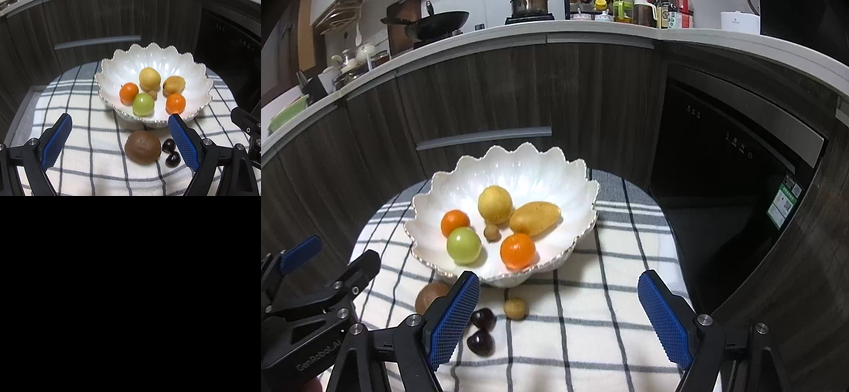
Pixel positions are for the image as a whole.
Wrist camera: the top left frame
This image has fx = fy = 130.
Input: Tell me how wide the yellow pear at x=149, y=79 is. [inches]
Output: About 2.2in across.
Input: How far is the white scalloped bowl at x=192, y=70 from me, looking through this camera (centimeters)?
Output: About 33.2cm from the camera.
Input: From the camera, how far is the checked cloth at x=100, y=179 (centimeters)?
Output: Approximately 17.9cm.
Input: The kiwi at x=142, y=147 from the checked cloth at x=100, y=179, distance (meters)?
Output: ~0.098m
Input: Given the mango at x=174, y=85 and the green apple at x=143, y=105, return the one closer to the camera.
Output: Closer: the green apple
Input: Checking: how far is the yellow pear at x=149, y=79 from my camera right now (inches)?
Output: I'd estimate 12.1in.
